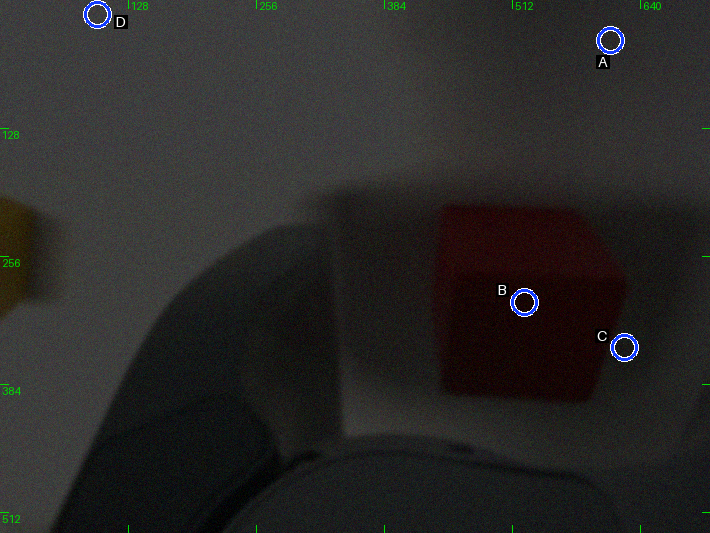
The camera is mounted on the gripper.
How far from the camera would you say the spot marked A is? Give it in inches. 5.3
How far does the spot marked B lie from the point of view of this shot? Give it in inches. 5.1
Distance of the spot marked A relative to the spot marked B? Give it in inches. 2.7
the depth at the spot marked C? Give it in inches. 7.2
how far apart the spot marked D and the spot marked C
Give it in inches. 7.6
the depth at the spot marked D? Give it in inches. 5.4
